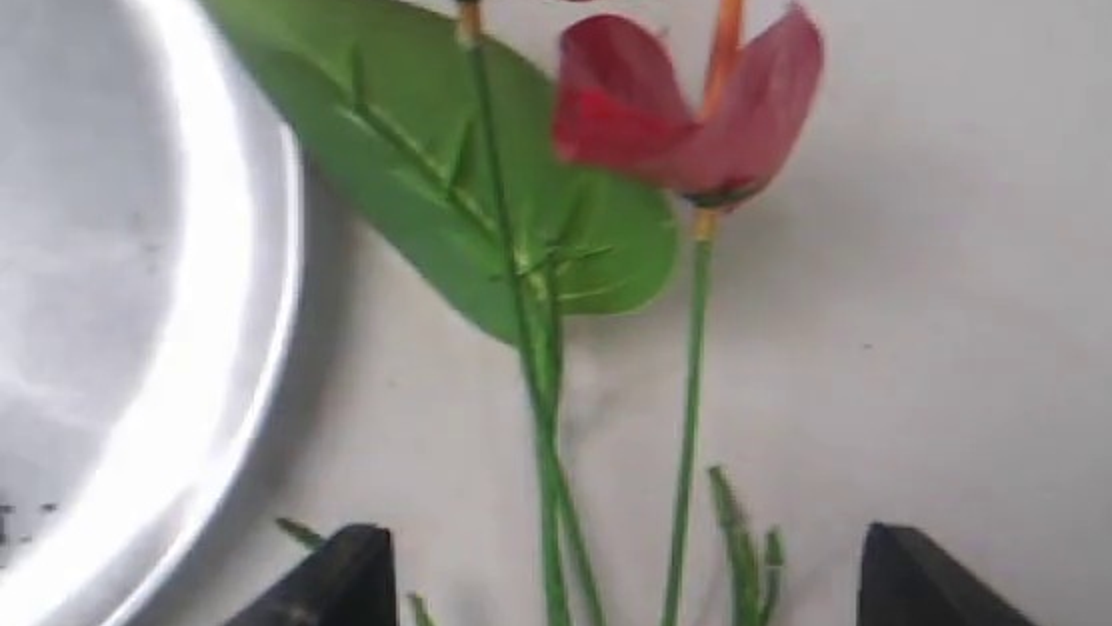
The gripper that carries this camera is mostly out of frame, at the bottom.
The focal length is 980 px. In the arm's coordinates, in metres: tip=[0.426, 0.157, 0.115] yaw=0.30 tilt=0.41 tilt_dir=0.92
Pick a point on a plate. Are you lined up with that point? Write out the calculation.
Plate: pixel (149, 169)
Where the gripper would land: (444, 393)
Error right in the image: about -0.064 m
Error up in the image: about 0.053 m
Image right, in the arm's axes = (cos(yaw), sin(yaw)) = (cos(0.30), sin(0.30)) = (0.955, 0.296)
Image up, in the arm's axes = (-sin(yaw), cos(yaw)) = (-0.296, 0.955)
Move = error right * image right + error up * image up = -0.064 * (0.955, 0.296) + 0.053 * (-0.296, 0.955) = (-0.077, 0.032) m
Goal = tip + move = (0.426, 0.157) + (-0.077, 0.032) = (0.349, 0.189) m
Length of the move = sqrt((-0.077)^2 + 0.032^2) = 0.083 m
Lined up (within 0.02 m)? 0.083 >= 0.02, so no
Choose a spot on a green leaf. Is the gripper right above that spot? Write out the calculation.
Green leaf: pixel (367, 75)
Where the gripper would land: (444, 393)
Error right in the image: about -0.022 m
Error up in the image: about 0.070 m
Image right, in the arm's axes = (cos(yaw), sin(yaw)) = (cos(0.30), sin(0.30)) = (0.955, 0.296)
Image up, in the arm's axes = (-sin(yaw), cos(yaw)) = (-0.296, 0.955)
Move = error right * image right + error up * image up = -0.022 * (0.955, 0.296) + 0.070 * (-0.296, 0.955) = (-0.042, 0.060) m
Goal = tip + move = (0.426, 0.157) + (-0.042, 0.060) = (0.384, 0.217) m
Length of the move = sqrt((-0.042)^2 + 0.060^2) = 0.073 m
Lined up (within 0.02 m)? 0.073 >= 0.02, so no
